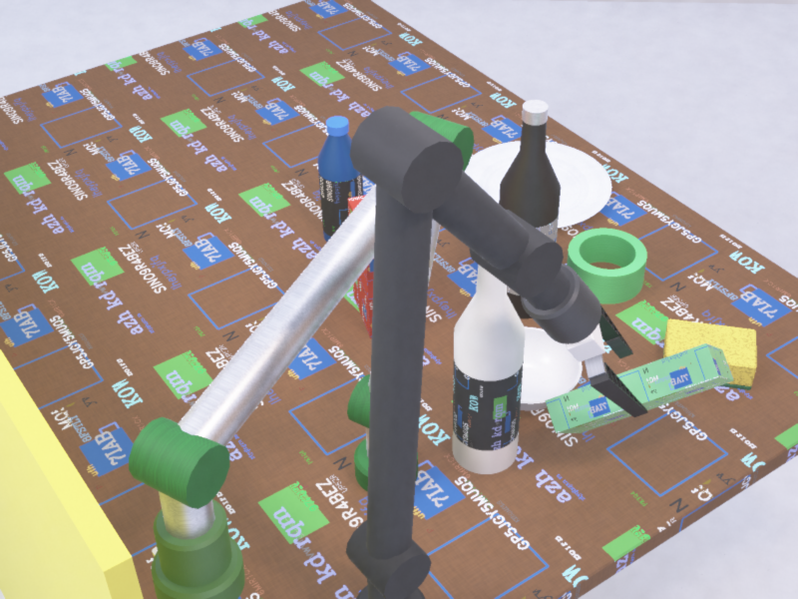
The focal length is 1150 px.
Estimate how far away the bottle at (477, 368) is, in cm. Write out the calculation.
Actual span ≈ 7.4 cm
Endpoints: (453, 367), (522, 372)
Apparent span = √((522 − 453)² + (372 − 367)²) = 69 px
Distance from the camera = focal length × actual span ÷ apparent span = 1150 × 7.4 ÷ 69 = 123.3 cm
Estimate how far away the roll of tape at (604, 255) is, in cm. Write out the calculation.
Actual span ≈ 11.2 cm
Endpoints: (584, 232), (638, 292)
Apparent span = √((638 − 584)² + (292 − 232)²) = 81 px
Distance from the camera = focal length × actual span ÷ apparent span = 1150 × 11.2 ÷ 81 = 159.0 cm
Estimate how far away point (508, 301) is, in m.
1.19
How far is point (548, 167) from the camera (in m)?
1.40
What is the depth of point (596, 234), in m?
1.58
